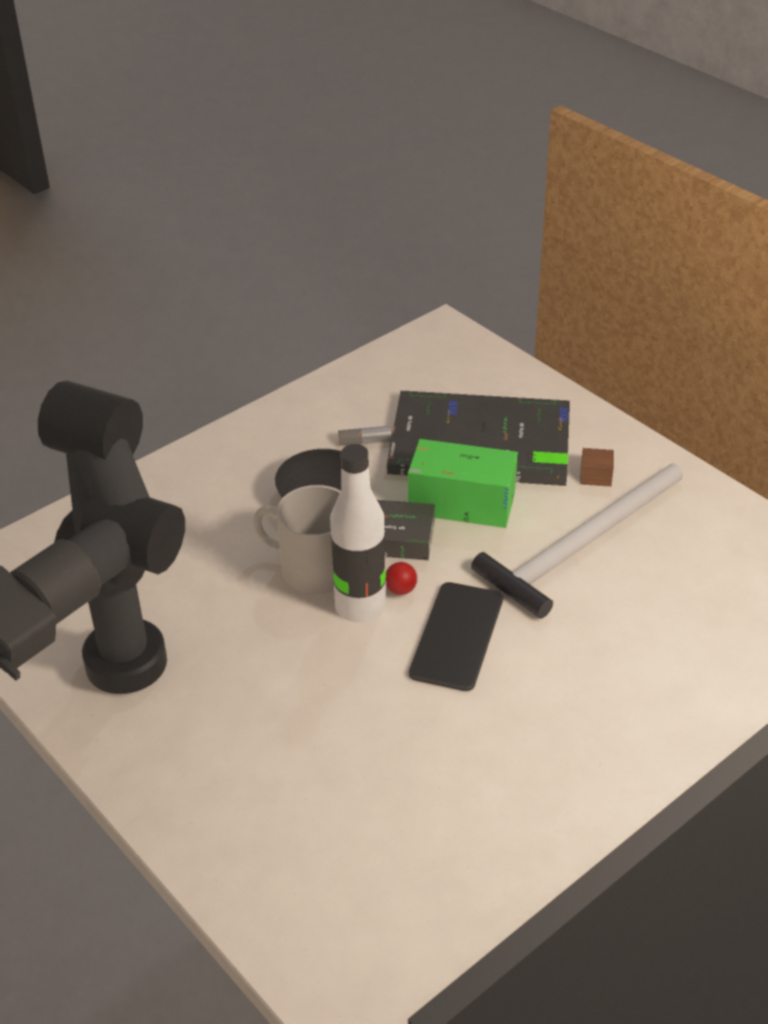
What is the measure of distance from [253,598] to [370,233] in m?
2.447

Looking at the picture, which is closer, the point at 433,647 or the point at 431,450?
the point at 433,647

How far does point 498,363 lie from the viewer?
2.015m

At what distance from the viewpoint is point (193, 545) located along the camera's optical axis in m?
1.741

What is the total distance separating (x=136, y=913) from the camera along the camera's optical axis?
2.337m

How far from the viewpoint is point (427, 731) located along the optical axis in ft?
4.972

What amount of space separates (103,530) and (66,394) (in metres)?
0.141

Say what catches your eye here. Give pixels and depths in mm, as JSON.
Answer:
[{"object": "box", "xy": [464, 482], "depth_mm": 1720}, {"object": "bottle", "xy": [358, 541], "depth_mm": 1552}]

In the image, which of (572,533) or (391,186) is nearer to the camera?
(572,533)

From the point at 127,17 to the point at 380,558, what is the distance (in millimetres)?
4076

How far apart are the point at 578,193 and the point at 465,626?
2.672ft

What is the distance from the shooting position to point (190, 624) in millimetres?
1640

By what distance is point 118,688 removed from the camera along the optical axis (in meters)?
1.550

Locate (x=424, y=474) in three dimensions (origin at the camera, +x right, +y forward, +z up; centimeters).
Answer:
(5.0, 172.7, 4.6)

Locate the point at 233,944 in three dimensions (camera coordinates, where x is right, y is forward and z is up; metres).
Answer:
(-0.142, 1.328, -0.408)

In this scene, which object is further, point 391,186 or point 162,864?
point 391,186

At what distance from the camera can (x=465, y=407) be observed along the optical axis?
191.1 cm

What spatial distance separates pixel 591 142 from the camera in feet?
6.723
